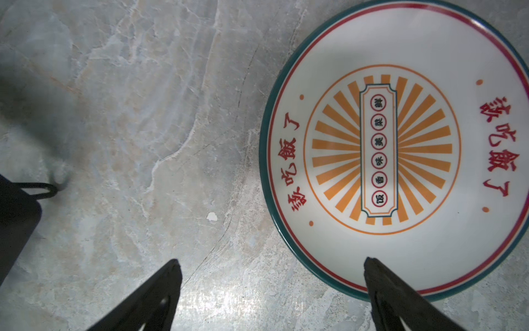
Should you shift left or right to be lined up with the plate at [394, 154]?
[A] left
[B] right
B
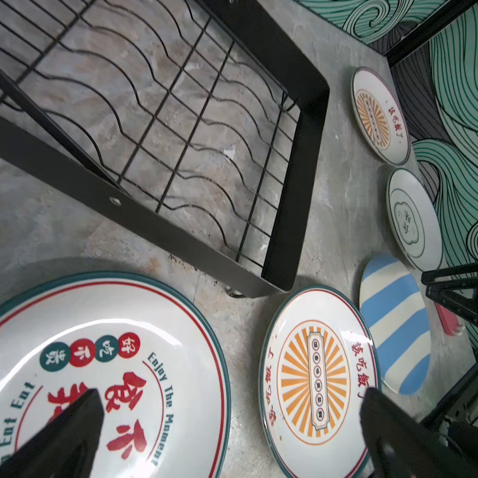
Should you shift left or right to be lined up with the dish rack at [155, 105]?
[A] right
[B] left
B
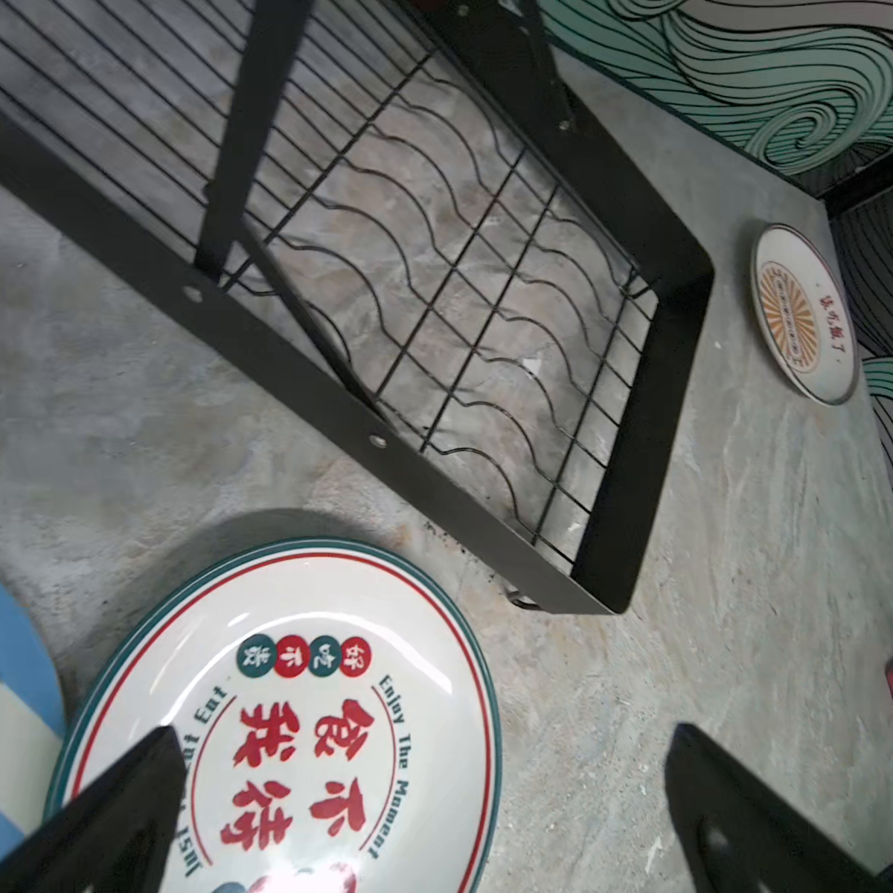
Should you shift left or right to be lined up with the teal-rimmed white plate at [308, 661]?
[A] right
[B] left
B
